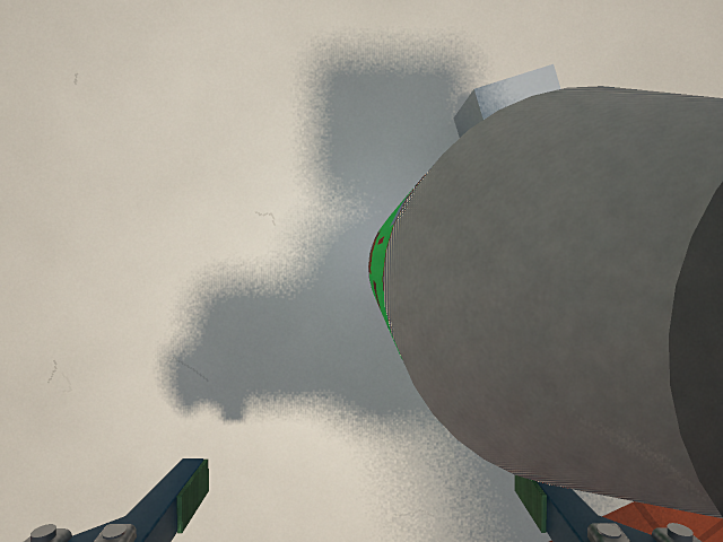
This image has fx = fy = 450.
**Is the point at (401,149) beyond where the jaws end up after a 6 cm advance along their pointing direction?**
No.

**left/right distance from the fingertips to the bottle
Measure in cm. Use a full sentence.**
With respect to the gripper tips, the lateral displacement of the bottle is 1.5 cm to the right.

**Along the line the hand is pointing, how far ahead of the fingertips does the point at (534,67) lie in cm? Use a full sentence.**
In the pointing direction, the distance still to close between the jaws and the point at (534,67) is 4.1 cm.

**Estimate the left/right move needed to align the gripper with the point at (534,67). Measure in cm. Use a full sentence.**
The lateral move that lines the hand up with the point at (534,67) is 6.5 cm to the right.

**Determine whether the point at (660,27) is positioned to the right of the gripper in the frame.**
Yes.

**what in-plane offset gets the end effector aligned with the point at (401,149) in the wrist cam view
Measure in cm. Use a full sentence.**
Lining up the fingers on the point at (401,149) means moving them 1.5 cm to the right and 10.5 cm up.

